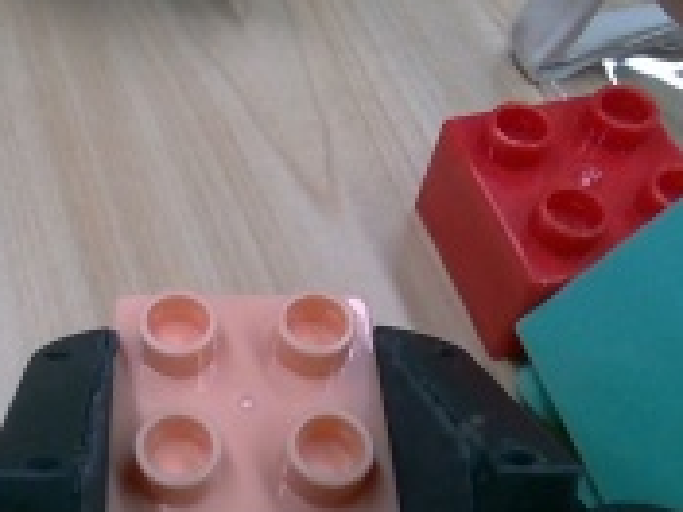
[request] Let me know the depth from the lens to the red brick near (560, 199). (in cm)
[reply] 12.2
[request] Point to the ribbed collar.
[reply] No ribbed collar in this image.
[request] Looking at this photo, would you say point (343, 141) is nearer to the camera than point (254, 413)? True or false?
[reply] False.
